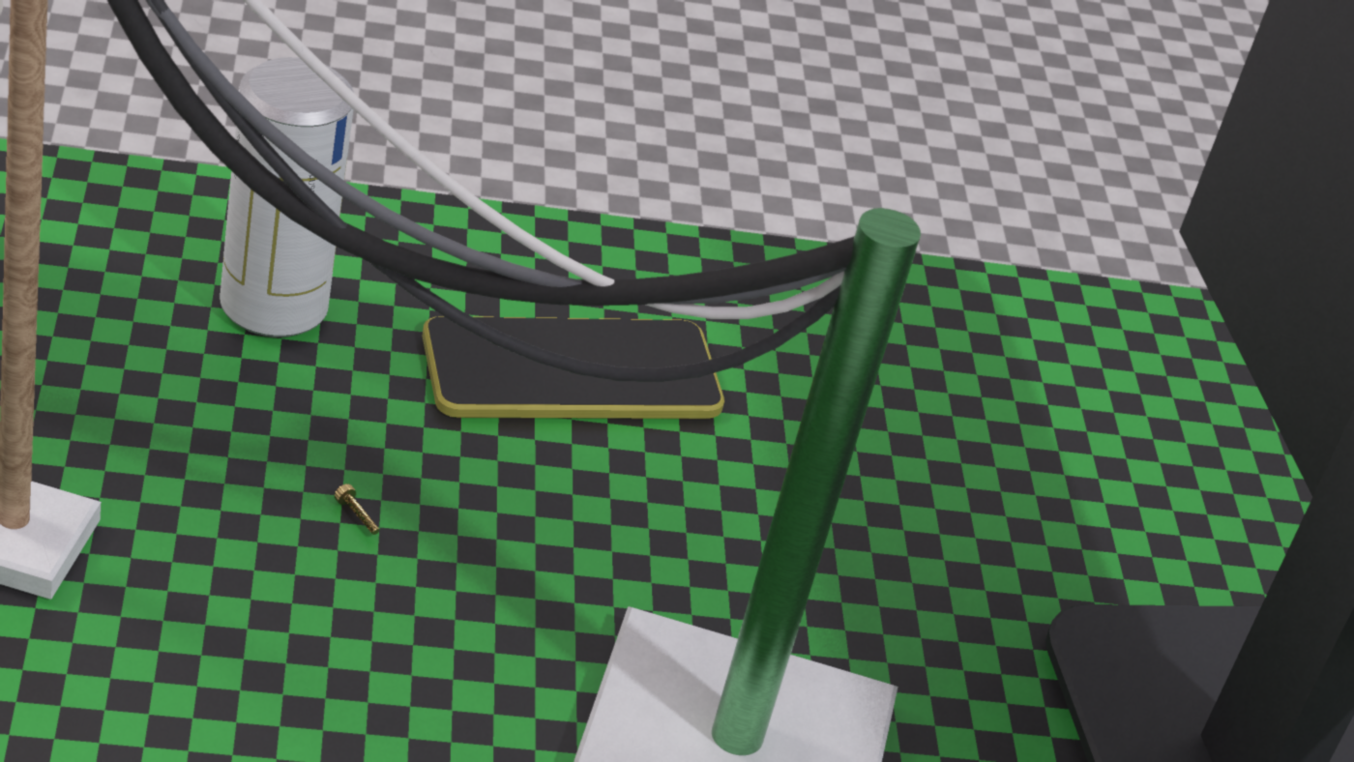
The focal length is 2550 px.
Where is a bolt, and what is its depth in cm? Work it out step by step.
Position in the image: (348, 499)
Opposite edges: (339, 486), (370, 532)
Size in pixels = √((370 − 339)² + (532 − 486)²) = 55 px
Actual size ≈ 2.7 cm
Depth = focal length × actual size / size in pixels = 2550 × 2.7 / 55 = 125.2 cm
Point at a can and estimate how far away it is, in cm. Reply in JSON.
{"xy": [261, 240], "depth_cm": 120.7}
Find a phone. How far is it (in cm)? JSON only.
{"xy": [554, 393], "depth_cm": 124.4}
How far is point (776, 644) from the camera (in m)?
1.034
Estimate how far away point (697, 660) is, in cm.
111.4
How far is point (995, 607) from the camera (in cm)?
119.8
